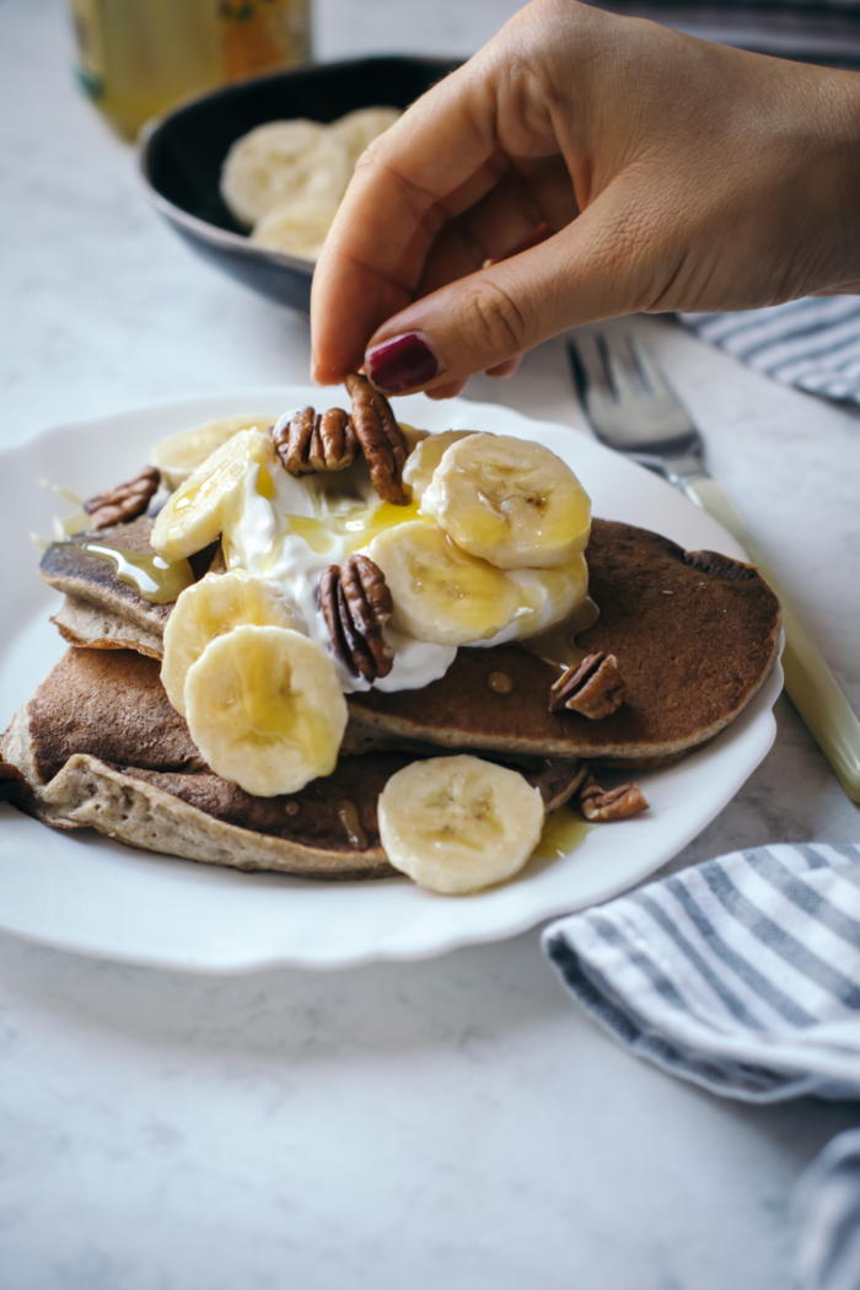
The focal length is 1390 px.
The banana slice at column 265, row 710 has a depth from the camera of 26.1 centimetres.
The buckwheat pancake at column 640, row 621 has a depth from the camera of 29.6 centimetres.
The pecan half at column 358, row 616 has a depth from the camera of 26.5 centimetres.
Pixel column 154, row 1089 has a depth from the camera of 24.1 centimetres.
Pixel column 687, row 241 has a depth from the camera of 28.4 centimetres.
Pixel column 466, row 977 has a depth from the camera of 25.5 centimetres.
